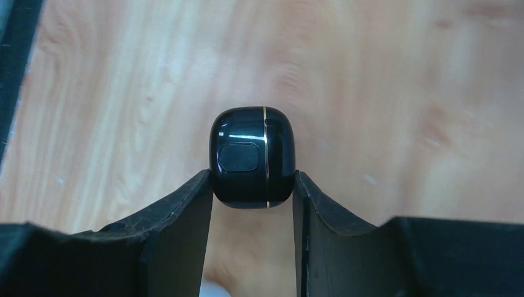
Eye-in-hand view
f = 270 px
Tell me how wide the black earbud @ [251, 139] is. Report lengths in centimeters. 4.3 cm.
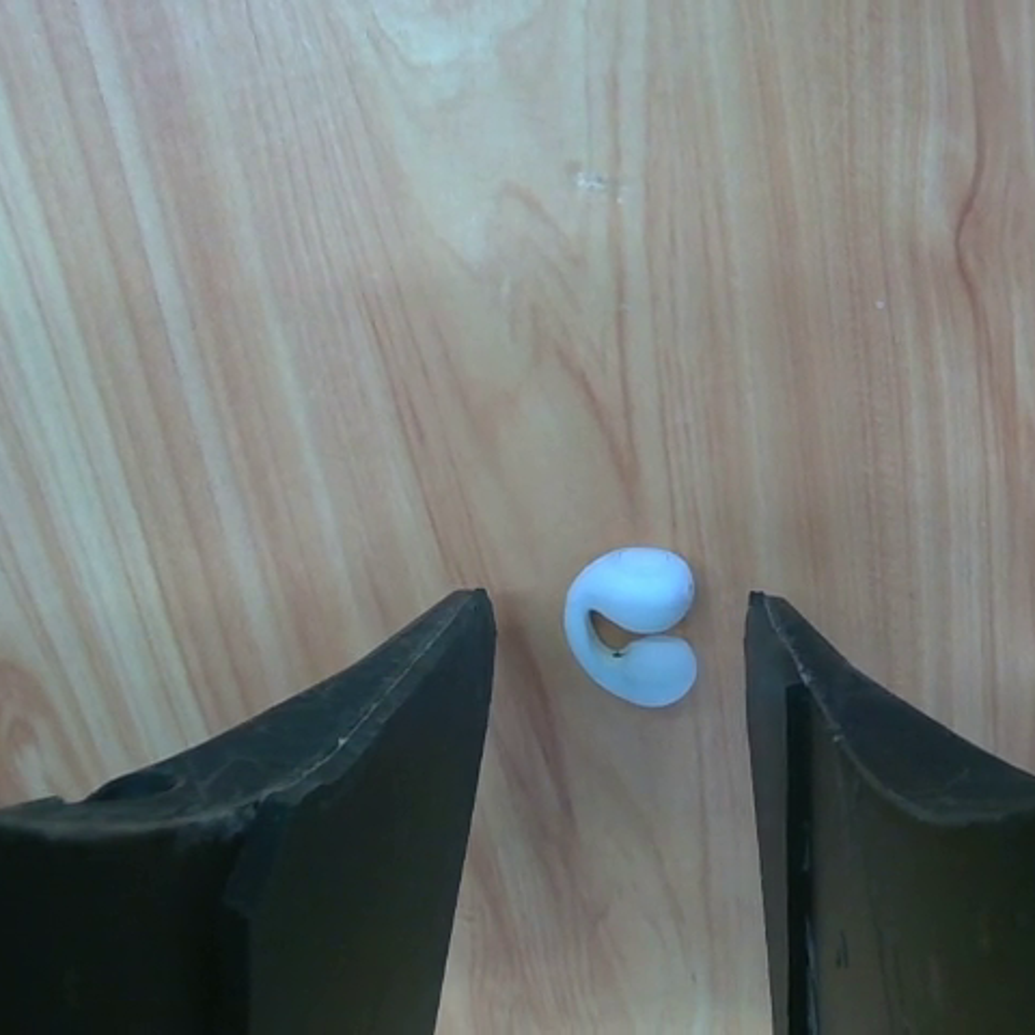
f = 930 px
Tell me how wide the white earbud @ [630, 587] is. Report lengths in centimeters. 1.8 cm.
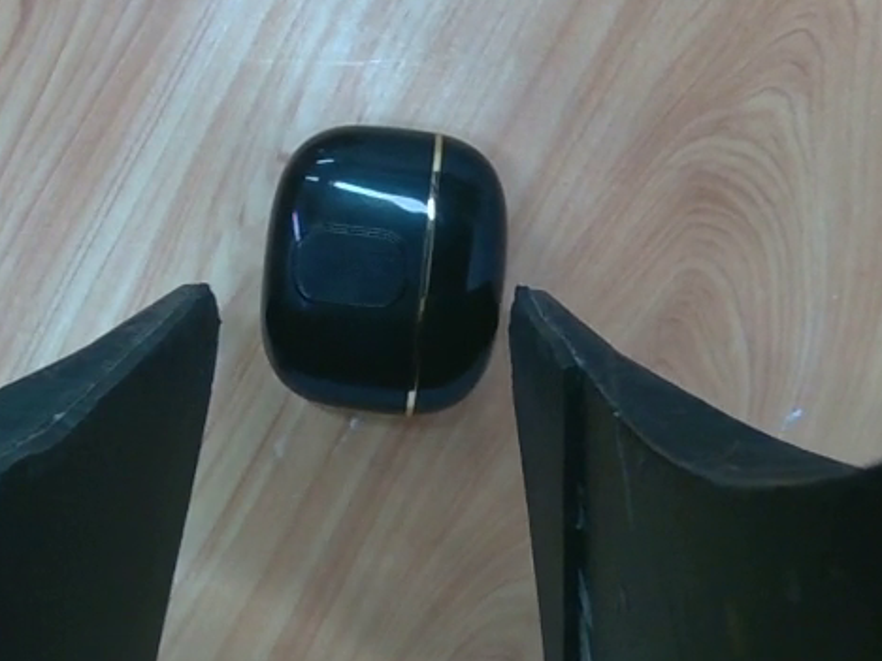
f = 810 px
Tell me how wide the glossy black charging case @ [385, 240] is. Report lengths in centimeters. 4.3 cm.
